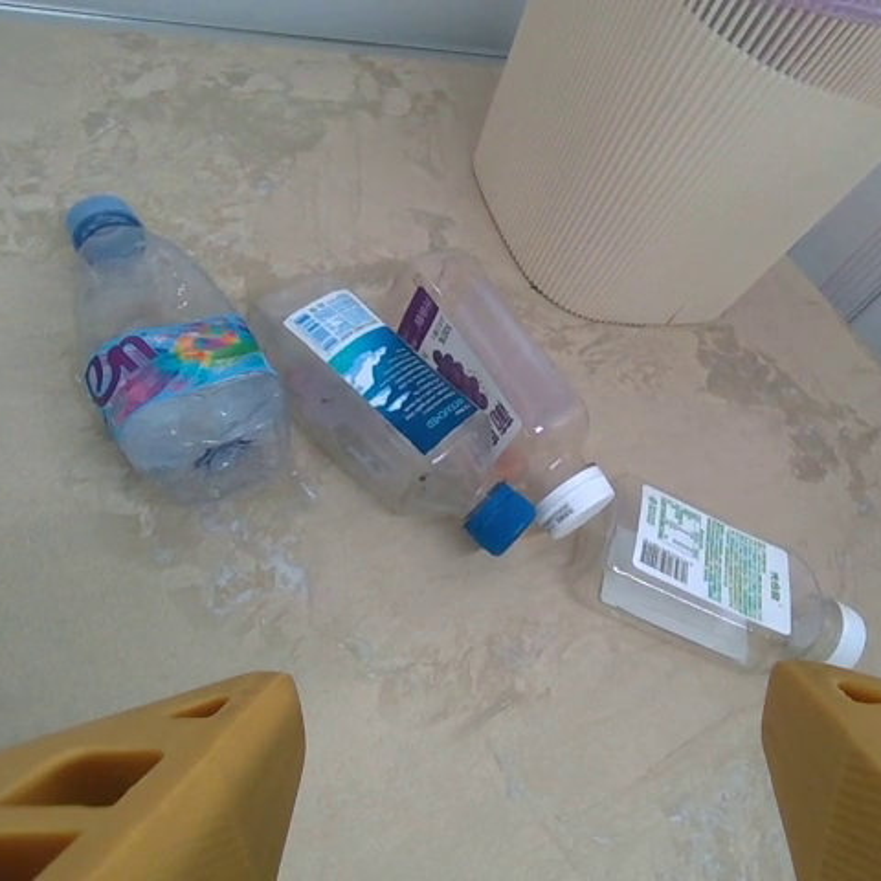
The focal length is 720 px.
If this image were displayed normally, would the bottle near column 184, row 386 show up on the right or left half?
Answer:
Left.
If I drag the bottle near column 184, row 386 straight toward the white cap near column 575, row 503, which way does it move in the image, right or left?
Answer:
Right.
